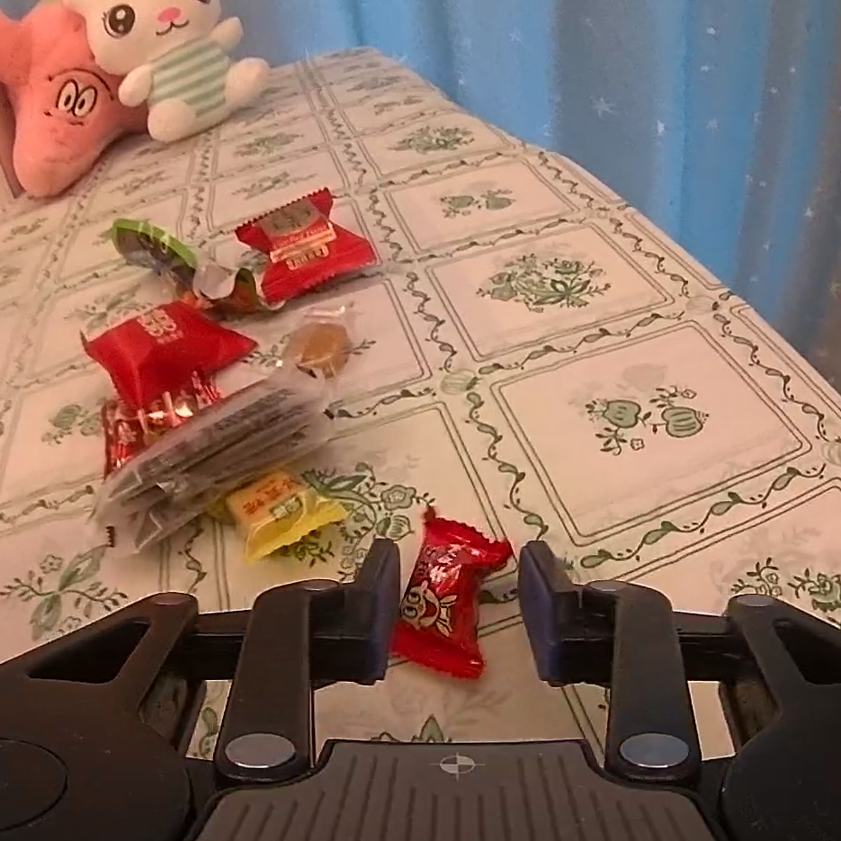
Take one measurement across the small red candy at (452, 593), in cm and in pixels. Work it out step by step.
True size ≈ 3.8 cm
Edge pixels: (432, 671), (470, 525)
Size in pixels = sqrt((470 - 432)^2 + (671 - 525)^2) = 151 px
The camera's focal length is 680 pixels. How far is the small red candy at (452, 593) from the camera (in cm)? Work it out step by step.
Depth = focal length * true size / size in pixels = 680 * 3.8 / 151 = 17.1 cm
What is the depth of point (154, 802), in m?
0.047
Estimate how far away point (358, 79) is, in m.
0.561
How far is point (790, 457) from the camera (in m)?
0.194
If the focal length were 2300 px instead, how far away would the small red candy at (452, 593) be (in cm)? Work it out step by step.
Depth = focal length * true size / size in pixels = 2300 * 3.8 / 151 = 57.9 cm
